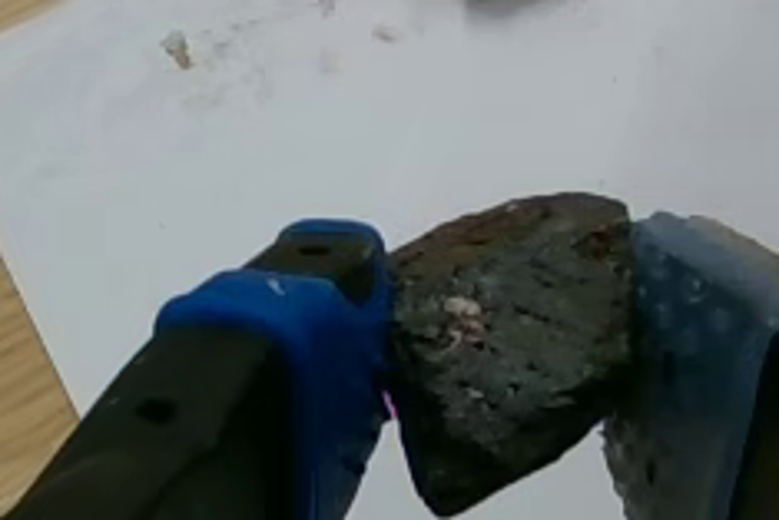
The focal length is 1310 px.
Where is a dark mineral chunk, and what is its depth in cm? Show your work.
Position in the image: (515, 306)
Opposite edges: (505, 207), (523, 475)
Size in pixels = √((523 − 505)² + (475 − 207)²) = 269 px
Actual size ≈ 2.7 cm
Distance from the camera = focal length × actual size ÷ size in pixels = 1310 × 2.7 ÷ 269 = 13.1 cm
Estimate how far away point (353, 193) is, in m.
0.253
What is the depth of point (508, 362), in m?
0.127
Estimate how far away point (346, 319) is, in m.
0.121
